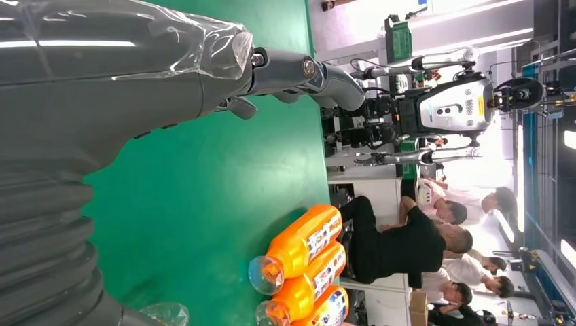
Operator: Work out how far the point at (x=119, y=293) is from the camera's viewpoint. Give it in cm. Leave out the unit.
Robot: 28.8
